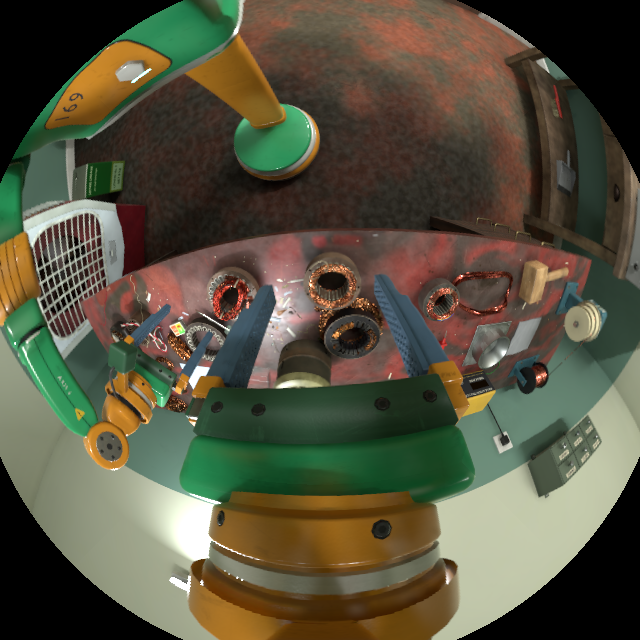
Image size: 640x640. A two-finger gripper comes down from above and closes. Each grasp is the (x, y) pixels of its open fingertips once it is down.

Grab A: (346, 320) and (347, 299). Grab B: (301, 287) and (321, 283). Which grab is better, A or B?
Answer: B

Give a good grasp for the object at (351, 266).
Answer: [[298, 283], [322, 280]]

